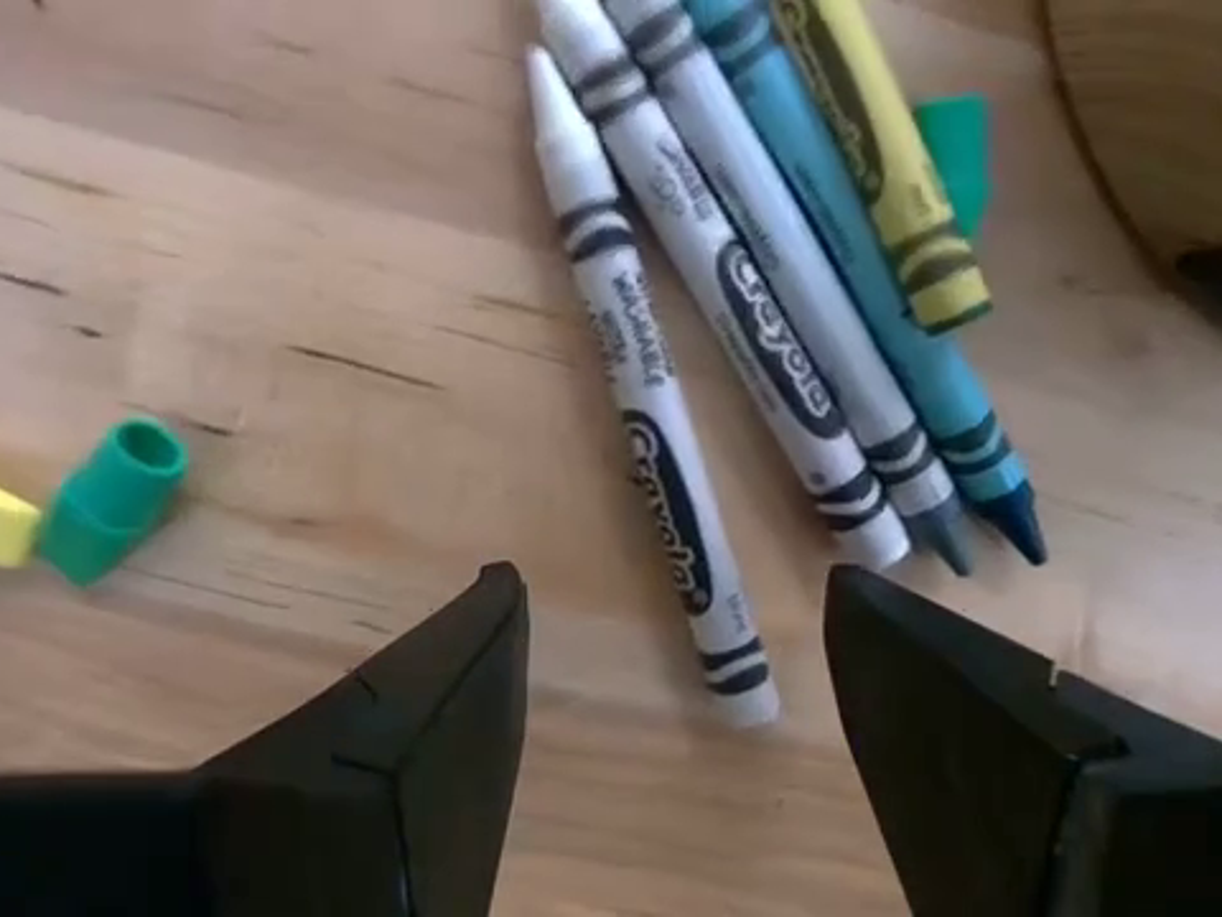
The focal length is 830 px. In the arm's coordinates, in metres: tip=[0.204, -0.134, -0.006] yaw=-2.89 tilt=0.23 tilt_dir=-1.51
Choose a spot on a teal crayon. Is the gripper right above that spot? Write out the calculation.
Teal crayon: at (966, 454)
Spot straight below the gripper: (687, 589)
Offset right in the picture ≈ 0.039 m
Offset up in the picture ≈ 0.018 m
Picture right, in the arm's axes = (cos(yaw), sin(yaw)) = (cos(-2.89), sin(-2.89)) = (-0.969, -0.249)
Picture up, in the arm's axes = (-sin(yaw), cos(yaw)) = (0.249, -0.969)
Move = offset right × picture right + offset up × picture up = 0.039 × (-0.969, -0.249) + 0.018 × (0.249, -0.969) = (-0.033, -0.027) m
New position = tip + move = (0.204, -0.134) + (-0.033, -0.027) = (0.171, -0.161) m
Length of the move = √((-0.033)² + (-0.027)²) = 0.043 m
Lined up (within 0.02 m)? 0.043 ≥ 0.02, so no
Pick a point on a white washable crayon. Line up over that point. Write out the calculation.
White washable crayon: at (581, 187)
Spot straight below the gripper: (687, 589)
Offset right in the picture ≈ -0.014 m
Offset up in the picture ≈ 0.053 m
Picture right, in the arm's axes = (cos(yaw), sin(yaw)) = (cos(-2.89), sin(-2.89)) = (-0.969, -0.249)
Picture up, in the arm's axes = (-sin(yaw), cos(yaw)) = (0.249, -0.969)
Move = offset right × picture right + offset up × picture up = -0.014 × (-0.969, -0.249) + 0.053 × (0.249, -0.969) = (0.027, -0.048) m
New position = tip + move = (0.204, -0.134) + (0.027, -0.048) = (0.231, -0.182) m
Length of the move = √(0.027² + (-0.048)²) = 0.055 m
Lined up before moving (within 0.02 m)? 0.055 ≥ 0.02, so no
